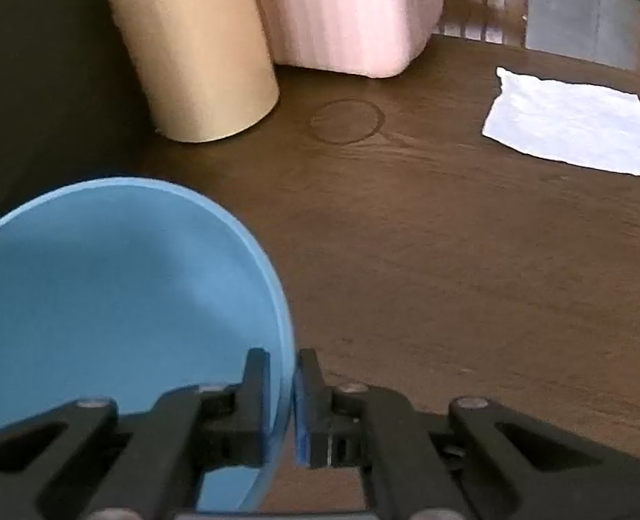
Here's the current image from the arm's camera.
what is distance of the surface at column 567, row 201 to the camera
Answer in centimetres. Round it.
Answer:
roughly 44 centimetres
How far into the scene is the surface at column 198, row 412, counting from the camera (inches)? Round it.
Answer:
roughly 4 inches
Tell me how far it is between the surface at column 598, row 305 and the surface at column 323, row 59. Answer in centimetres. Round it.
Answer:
roughly 39 centimetres
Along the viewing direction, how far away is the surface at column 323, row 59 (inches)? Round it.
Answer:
roughly 23 inches
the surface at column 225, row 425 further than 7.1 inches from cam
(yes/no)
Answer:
no
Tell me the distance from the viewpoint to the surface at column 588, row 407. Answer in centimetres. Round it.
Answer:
roughly 32 centimetres
